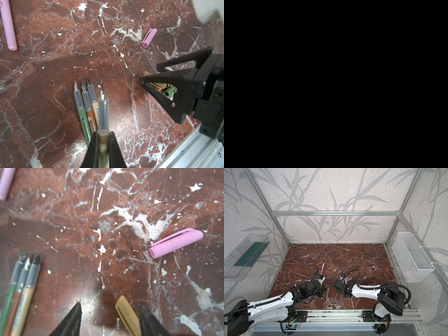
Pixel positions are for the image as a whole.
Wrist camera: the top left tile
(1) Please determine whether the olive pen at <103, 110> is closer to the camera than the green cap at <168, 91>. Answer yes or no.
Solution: yes
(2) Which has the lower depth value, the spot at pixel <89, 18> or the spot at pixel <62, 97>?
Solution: the spot at pixel <62, 97>
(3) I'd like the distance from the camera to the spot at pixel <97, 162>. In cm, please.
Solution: about 6.9 cm
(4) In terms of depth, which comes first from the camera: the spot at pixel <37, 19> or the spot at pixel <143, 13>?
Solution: the spot at pixel <37, 19>
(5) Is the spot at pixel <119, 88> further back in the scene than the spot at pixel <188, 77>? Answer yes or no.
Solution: yes
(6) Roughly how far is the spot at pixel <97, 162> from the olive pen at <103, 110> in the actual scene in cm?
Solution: about 3.5 cm
